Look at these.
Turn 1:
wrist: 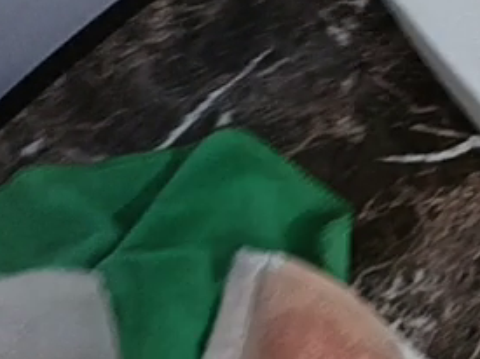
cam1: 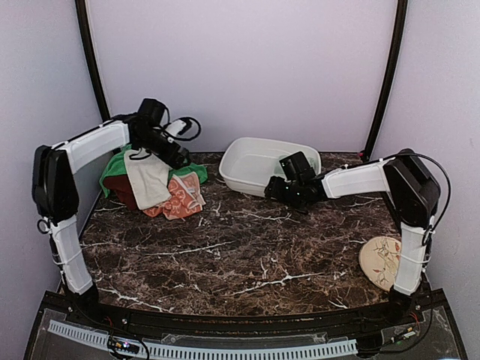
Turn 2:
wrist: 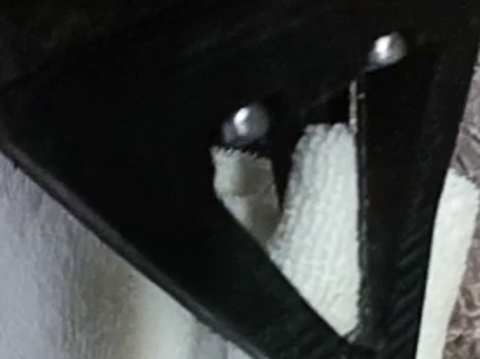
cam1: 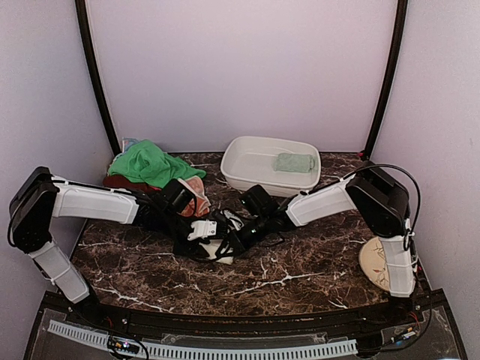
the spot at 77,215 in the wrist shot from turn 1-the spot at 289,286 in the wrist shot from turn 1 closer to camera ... the spot at 289,286 in the wrist shot from turn 1
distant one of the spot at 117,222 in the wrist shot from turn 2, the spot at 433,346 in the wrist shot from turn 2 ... the spot at 433,346 in the wrist shot from turn 2
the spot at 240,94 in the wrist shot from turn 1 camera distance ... 31.8 centimeters
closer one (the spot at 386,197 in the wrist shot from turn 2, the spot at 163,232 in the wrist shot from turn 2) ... the spot at 163,232 in the wrist shot from turn 2
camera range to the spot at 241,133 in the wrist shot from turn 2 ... 6.4 centimeters
